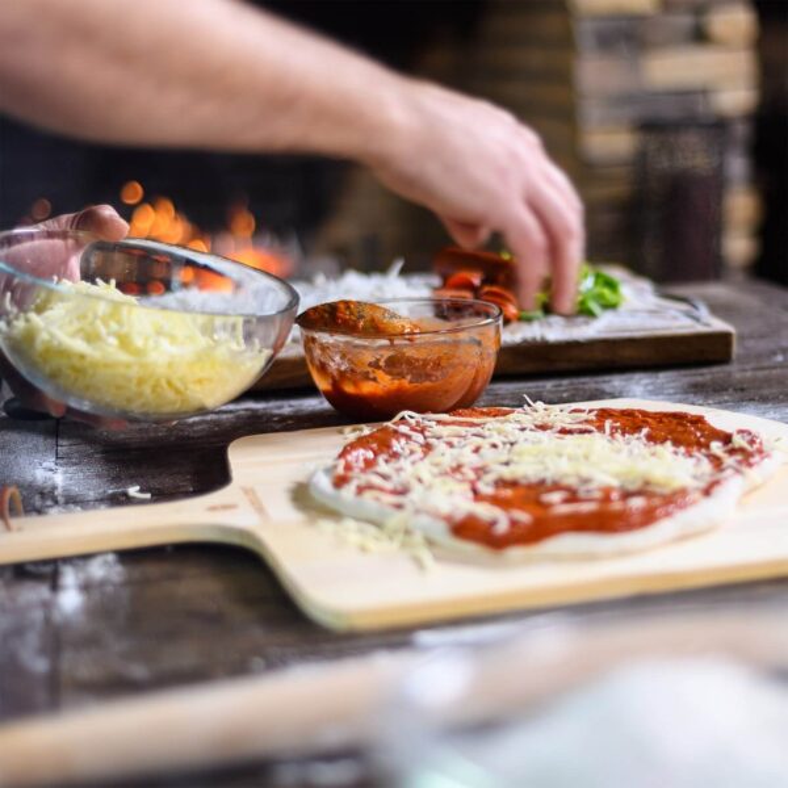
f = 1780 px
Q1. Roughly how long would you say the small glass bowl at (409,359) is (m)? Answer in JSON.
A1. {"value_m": 0.116}

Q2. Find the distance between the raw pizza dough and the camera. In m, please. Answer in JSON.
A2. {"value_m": 0.863}

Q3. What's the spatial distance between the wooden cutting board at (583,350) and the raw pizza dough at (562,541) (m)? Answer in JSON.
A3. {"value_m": 0.420}

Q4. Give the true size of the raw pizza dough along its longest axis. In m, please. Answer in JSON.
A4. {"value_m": 0.226}

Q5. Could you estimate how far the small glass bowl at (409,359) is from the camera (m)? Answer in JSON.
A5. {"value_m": 1.084}

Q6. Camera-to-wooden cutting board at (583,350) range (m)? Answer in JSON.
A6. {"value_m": 1.268}

